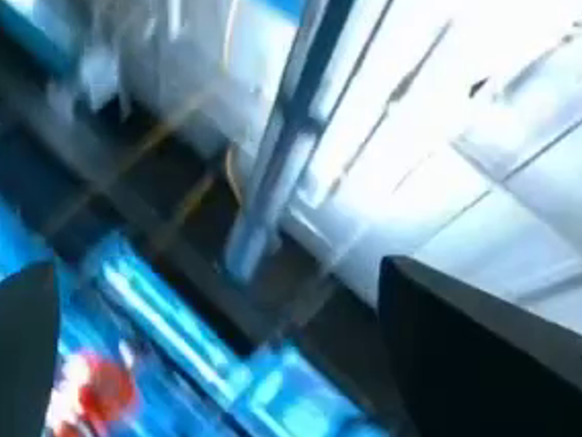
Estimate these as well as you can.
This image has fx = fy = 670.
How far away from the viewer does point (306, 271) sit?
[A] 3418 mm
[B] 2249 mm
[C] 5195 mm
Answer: C
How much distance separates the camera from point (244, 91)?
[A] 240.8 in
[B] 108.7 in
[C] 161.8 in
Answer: C
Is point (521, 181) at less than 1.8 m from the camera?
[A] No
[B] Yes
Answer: A
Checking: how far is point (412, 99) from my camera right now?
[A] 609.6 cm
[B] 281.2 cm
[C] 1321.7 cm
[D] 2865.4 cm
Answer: B
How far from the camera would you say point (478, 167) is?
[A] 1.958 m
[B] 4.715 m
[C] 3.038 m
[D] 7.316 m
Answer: C
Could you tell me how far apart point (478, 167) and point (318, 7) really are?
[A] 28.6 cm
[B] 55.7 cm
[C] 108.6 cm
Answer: C
